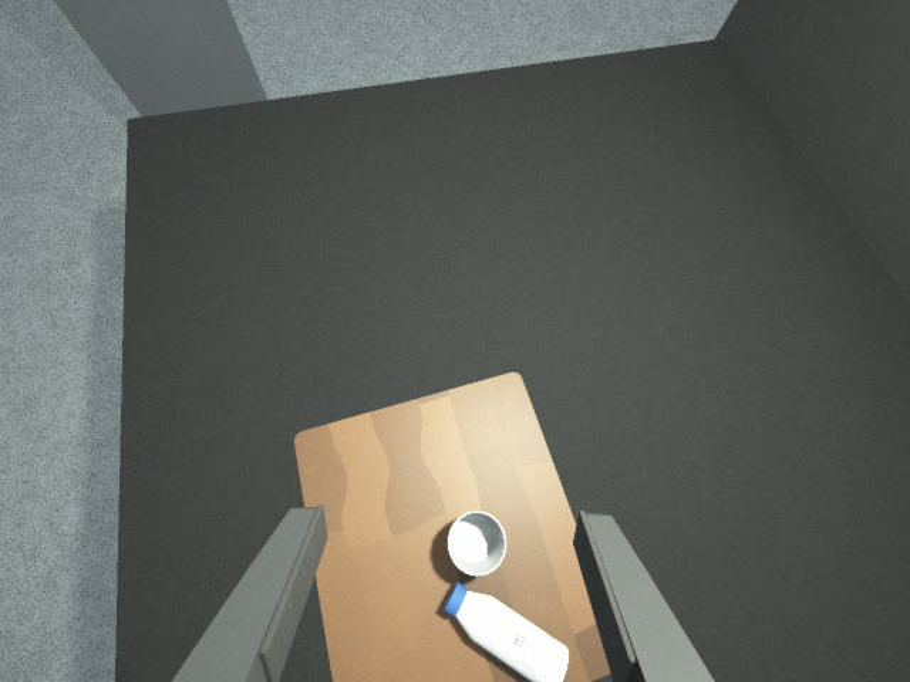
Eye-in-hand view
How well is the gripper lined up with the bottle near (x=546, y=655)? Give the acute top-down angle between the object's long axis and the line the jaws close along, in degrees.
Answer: 30 degrees
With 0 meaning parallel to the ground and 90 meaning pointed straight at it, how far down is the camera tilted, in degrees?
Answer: 69 degrees
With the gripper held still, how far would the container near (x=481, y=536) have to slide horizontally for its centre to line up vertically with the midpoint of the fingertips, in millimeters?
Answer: 55 millimetres
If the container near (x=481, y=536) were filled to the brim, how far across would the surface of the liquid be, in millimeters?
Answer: 57 millimetres
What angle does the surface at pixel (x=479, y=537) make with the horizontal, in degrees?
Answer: 0 degrees
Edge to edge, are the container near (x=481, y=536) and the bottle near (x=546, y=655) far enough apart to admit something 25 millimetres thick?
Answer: No
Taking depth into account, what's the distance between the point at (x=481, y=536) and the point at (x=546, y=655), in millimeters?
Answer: 125 millimetres
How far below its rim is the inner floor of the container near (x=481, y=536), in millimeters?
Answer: 57 millimetres
